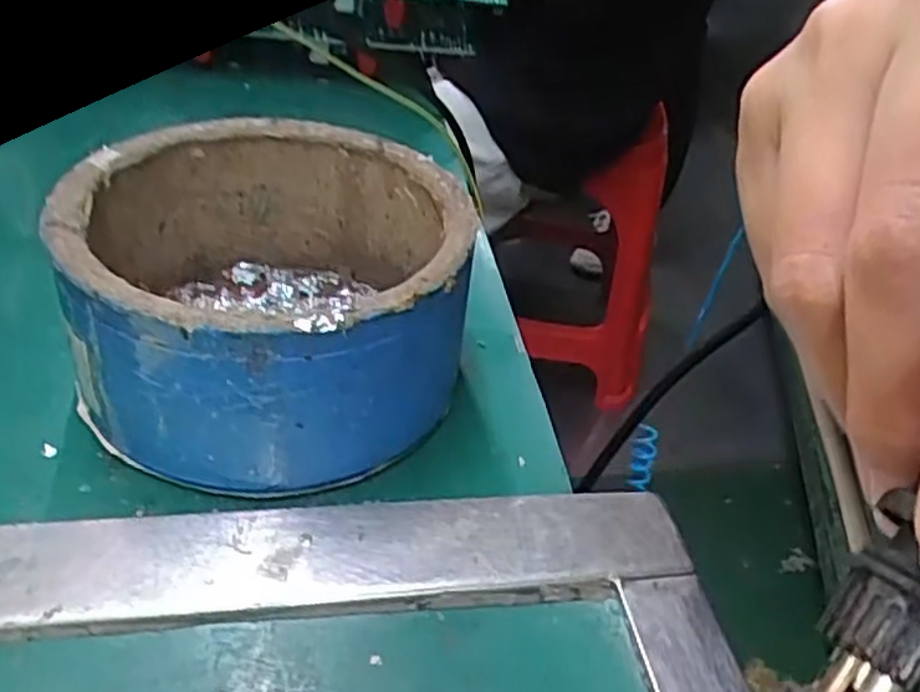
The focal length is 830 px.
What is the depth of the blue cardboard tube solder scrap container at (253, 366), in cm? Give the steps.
Endpoints: (38, 224), (478, 224)
Real size ~ 14.0 cm
Size in pixels = 478 - 38 = 440 px
Depth = focal length * real size / size in pixels = 830 * 14.0 / 440 = 26.4 cm
